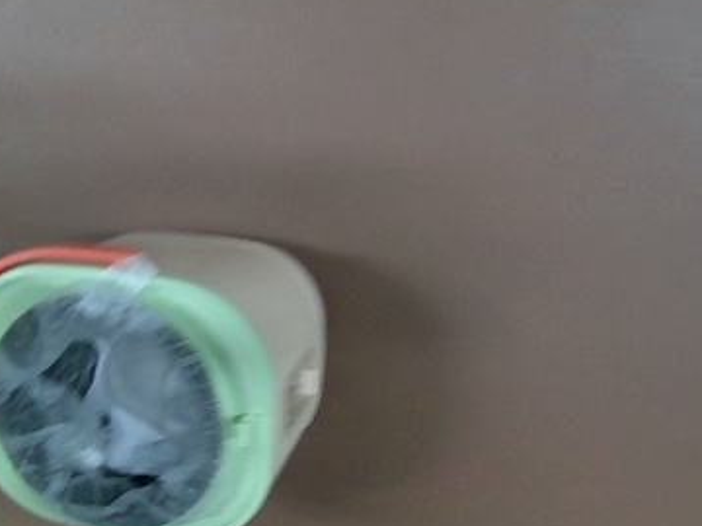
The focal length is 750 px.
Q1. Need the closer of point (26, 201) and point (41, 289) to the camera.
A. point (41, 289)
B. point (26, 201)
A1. A

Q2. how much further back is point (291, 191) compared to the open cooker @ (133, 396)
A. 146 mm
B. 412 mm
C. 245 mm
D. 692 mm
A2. A

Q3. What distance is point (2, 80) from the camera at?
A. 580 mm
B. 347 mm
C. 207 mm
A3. A

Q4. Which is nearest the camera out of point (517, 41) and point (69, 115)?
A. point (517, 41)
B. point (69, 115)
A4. A

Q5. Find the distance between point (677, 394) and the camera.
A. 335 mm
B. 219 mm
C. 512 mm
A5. C

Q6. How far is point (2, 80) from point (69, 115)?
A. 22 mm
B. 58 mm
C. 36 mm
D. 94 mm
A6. B

